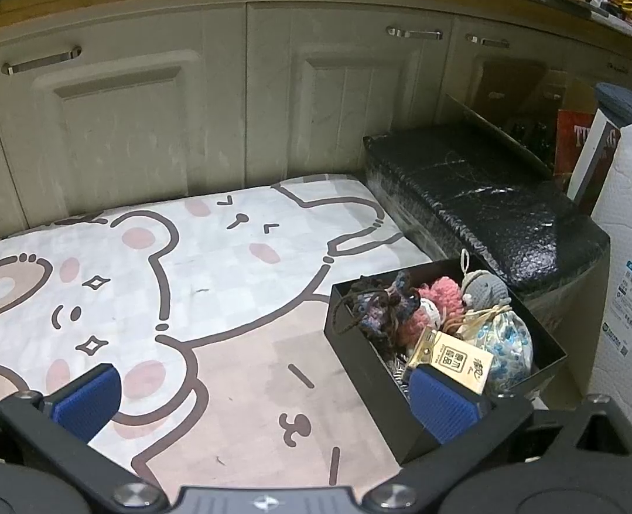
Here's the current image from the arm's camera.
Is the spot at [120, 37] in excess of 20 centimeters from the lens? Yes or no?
Yes.
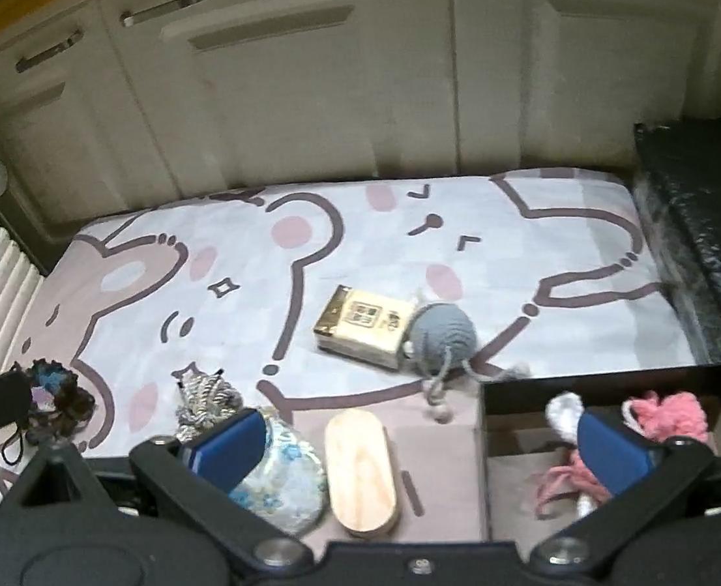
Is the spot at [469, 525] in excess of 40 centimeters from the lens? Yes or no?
No.
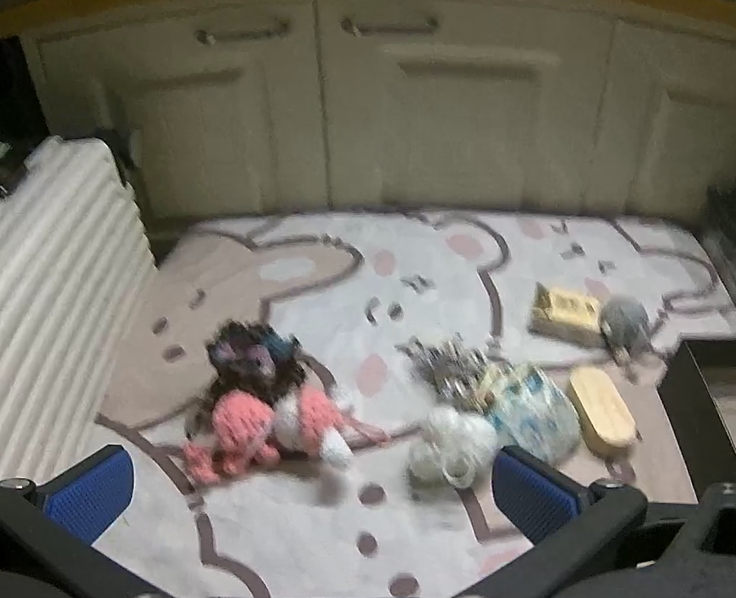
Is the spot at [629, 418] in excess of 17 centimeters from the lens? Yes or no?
Yes.
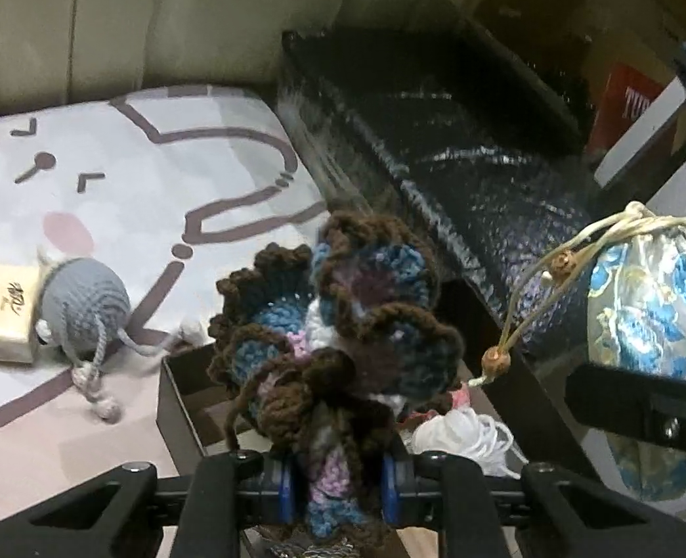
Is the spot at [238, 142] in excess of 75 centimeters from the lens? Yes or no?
No.
